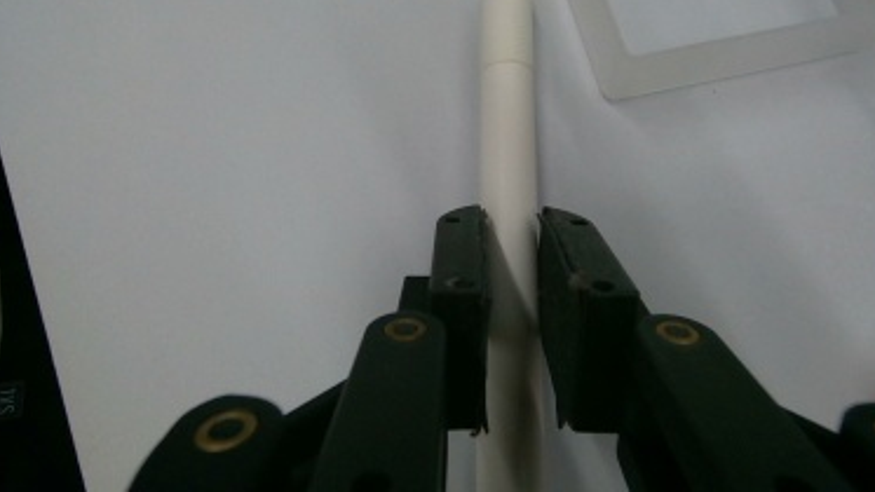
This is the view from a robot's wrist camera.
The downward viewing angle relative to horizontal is 77°.
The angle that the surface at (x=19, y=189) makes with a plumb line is 90°.
